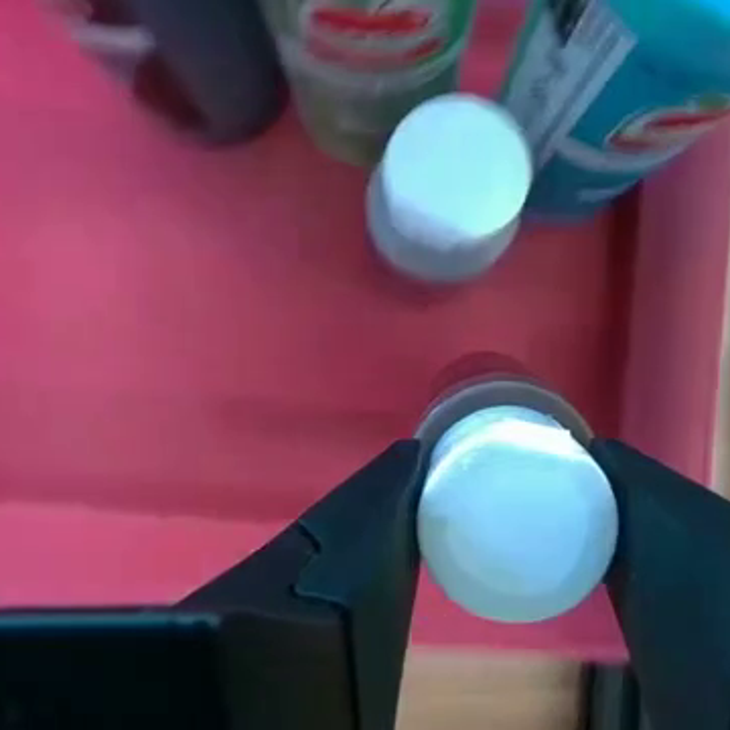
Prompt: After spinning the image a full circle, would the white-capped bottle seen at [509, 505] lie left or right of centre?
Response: Right

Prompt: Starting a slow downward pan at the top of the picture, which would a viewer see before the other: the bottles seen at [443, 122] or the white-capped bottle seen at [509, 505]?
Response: The bottles

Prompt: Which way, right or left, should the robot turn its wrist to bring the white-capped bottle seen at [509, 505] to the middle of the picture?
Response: Right

